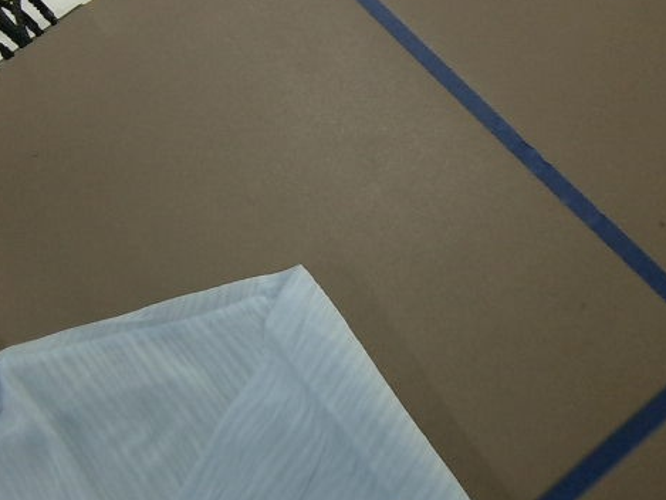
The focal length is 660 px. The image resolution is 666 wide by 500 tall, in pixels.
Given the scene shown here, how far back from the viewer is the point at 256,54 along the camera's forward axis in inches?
15.45

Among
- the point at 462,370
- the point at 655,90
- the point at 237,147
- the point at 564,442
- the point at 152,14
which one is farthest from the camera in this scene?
the point at 152,14

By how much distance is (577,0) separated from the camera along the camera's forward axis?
0.355 m

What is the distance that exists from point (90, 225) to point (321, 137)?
0.141 meters

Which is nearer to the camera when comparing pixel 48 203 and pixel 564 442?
pixel 564 442

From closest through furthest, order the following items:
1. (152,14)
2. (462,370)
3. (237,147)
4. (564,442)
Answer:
1. (564,442)
2. (462,370)
3. (237,147)
4. (152,14)

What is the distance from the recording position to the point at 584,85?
337 mm

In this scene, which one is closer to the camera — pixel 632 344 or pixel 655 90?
pixel 632 344

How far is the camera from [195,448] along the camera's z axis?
12.59 inches

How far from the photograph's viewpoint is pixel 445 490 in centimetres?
28.1

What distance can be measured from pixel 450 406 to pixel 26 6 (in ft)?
1.605

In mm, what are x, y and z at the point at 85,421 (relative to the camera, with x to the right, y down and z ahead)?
(-124, 85, 339)

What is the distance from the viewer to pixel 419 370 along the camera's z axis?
309 mm

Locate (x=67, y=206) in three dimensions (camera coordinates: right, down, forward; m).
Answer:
(-0.154, -0.025, 0.387)

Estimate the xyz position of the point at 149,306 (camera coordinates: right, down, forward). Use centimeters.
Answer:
(-9.6, 2.9, 35.2)

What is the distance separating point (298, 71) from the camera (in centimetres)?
38.1

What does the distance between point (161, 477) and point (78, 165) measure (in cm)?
18.9

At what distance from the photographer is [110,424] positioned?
335 mm

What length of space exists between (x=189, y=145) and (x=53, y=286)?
0.355ft

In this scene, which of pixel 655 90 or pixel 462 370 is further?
pixel 655 90

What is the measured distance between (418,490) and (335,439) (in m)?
0.043

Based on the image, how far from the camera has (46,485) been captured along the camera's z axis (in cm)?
33.2

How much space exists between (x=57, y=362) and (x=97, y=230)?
7.4cm
